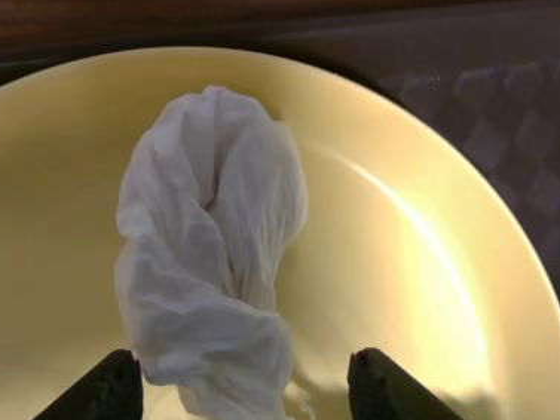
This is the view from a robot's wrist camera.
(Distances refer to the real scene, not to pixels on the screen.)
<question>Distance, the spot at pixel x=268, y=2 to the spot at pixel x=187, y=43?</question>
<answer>approx. 2.6 cm</answer>
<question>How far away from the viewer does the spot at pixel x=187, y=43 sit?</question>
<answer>approx. 12.4 cm</answer>
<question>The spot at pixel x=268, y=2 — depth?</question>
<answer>approx. 13.2 cm</answer>
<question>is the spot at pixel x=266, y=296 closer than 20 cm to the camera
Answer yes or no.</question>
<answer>yes</answer>
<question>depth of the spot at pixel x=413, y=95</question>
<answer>approx. 14.1 cm</answer>
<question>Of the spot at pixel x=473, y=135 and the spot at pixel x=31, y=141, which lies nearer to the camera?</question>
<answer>the spot at pixel x=31, y=141</answer>
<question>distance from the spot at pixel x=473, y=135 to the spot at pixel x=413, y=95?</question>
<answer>approx. 2.2 cm</answer>
